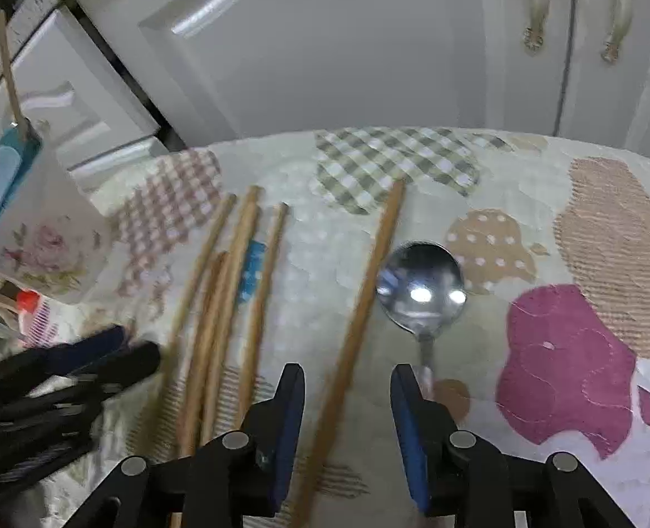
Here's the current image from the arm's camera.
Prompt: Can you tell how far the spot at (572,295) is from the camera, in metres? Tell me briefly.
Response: The distance between the lens and the spot at (572,295) is 0.134 m.

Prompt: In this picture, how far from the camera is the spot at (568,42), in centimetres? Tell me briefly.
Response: The depth of the spot at (568,42) is 18.3 cm.

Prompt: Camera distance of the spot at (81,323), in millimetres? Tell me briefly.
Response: From the viewpoint of this photo, the spot at (81,323) is 233 mm away.

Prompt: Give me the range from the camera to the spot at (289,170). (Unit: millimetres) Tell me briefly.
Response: The camera is separated from the spot at (289,170) by 228 mm.

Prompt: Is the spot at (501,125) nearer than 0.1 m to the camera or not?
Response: No.

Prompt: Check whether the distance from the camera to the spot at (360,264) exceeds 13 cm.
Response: Yes.

